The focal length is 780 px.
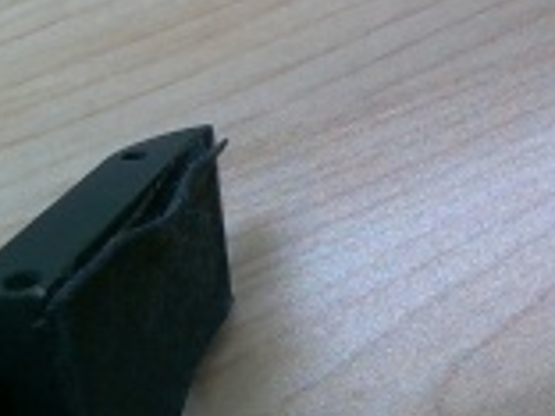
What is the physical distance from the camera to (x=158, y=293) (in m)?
0.079

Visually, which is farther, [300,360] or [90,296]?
[300,360]

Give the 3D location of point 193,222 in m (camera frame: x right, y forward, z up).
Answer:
(-0.008, 0.085, -0.001)

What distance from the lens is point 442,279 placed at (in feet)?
0.332

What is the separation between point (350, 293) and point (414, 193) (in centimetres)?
1.6

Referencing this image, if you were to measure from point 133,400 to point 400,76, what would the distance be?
0.203ft

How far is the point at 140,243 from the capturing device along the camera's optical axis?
0.248ft

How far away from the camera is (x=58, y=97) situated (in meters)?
0.125

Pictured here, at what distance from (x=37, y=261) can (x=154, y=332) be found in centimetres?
1.4

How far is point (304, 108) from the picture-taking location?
116 millimetres

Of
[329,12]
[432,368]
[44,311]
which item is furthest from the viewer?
[329,12]

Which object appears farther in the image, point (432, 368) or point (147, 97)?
point (147, 97)

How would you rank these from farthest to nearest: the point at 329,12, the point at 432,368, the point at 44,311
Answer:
1. the point at 329,12
2. the point at 432,368
3. the point at 44,311

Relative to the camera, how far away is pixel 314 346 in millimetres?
102

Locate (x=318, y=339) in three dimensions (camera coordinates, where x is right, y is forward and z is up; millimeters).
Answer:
(6, 102, -17)

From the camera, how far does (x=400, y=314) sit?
3.97 inches

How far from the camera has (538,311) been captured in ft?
0.316

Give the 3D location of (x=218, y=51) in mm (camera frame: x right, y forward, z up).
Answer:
(-9, 123, 24)

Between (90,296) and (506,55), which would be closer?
(90,296)

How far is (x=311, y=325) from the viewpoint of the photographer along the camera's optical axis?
10.3 centimetres

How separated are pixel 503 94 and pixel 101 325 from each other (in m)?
0.067

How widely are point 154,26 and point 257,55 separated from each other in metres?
0.018
